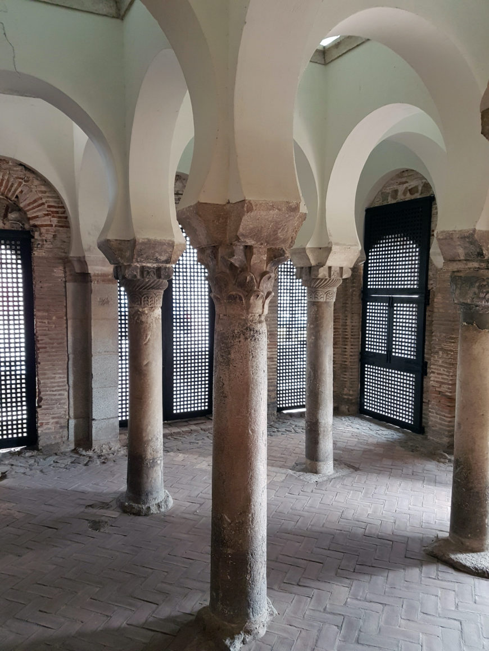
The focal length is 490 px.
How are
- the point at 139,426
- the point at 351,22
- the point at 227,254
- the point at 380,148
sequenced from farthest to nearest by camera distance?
the point at 380,148 → the point at 139,426 → the point at 351,22 → the point at 227,254

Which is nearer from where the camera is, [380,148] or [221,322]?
[221,322]

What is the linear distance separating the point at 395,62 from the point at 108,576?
6147 mm

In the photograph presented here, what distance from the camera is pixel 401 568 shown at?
4719 mm

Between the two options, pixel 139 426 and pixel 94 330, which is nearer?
pixel 139 426

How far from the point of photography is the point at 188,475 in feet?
23.5

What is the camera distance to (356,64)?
589 cm

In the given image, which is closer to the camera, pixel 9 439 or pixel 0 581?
pixel 0 581

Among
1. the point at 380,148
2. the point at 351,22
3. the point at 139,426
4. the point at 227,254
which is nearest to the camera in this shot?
the point at 227,254

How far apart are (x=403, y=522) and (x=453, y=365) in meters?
3.53

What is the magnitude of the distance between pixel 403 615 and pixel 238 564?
158 cm

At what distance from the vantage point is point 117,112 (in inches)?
207

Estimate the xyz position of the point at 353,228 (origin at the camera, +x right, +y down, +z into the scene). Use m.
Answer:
(1.48, -1.32, 6.64)

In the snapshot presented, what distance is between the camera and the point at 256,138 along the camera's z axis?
3215mm

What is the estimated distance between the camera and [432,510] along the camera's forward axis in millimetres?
6004

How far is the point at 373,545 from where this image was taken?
517cm

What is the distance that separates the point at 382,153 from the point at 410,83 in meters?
4.20

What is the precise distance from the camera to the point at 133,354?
5.81 meters

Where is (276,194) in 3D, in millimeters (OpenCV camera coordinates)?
(214, -869, 3229)

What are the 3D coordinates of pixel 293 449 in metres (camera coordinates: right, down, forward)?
(0.84, 2.13, 8.36)

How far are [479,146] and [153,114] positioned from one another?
320 centimetres

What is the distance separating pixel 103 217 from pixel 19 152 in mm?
1509

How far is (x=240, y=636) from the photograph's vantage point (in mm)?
3520
